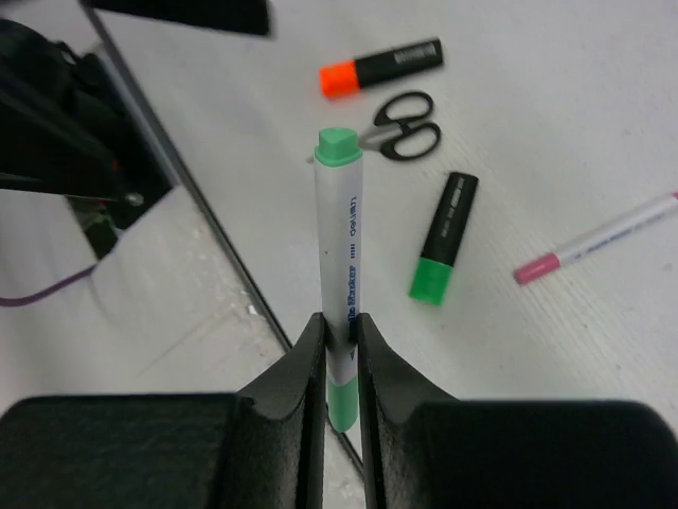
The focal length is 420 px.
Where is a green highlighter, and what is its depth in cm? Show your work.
Location: (448, 225)
Edges: (425, 301), (463, 174)
Apparent size = sqrt((463 - 425)^2 + (301 - 174)^2) = 133 px
True size: about 10.2 cm
Distance = focal length * true size / apparent size = 420 * 10.2 / 133 = 32.2 cm
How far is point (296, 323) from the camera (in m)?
0.357
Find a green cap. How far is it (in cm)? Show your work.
Location: (431, 276)
Edges: (423, 301), (437, 262)
Apparent size = sqrt((437 - 423)^2 + (301 - 262)^2) = 41 px
True size: about 3.1 cm
Distance = focal length * true size / apparent size = 420 * 3.1 / 41 = 31.8 cm
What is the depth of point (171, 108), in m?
0.419
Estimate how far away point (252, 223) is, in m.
0.380
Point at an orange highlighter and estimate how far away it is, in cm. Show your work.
Location: (344, 79)
Edges: (321, 85), (441, 48)
Apparent size = sqrt((441 - 321)^2 + (85 - 48)^2) = 126 px
True size: about 10.4 cm
Distance = focal length * true size / apparent size = 420 * 10.4 / 126 = 34.7 cm
